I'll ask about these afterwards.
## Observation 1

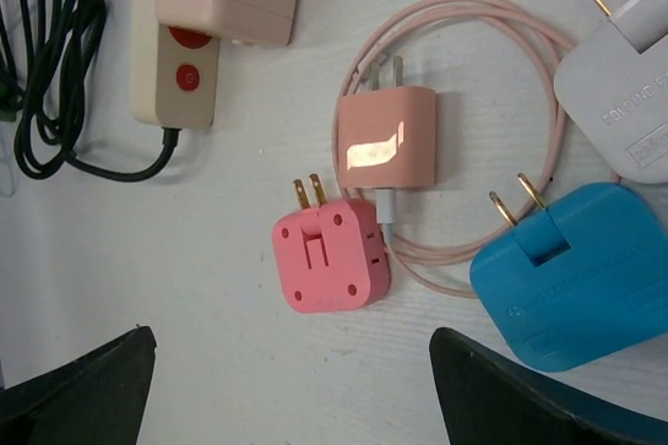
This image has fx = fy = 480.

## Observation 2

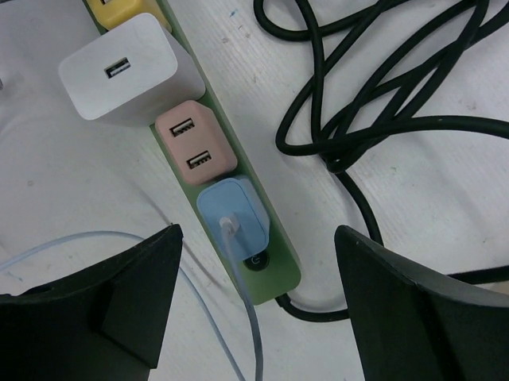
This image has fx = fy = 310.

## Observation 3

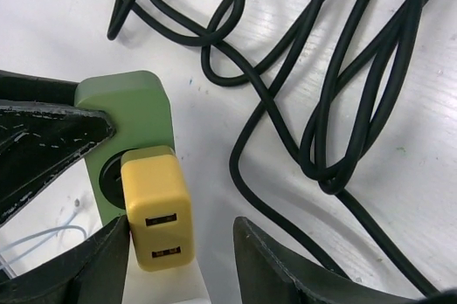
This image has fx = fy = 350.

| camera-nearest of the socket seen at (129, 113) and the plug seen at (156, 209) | the plug |
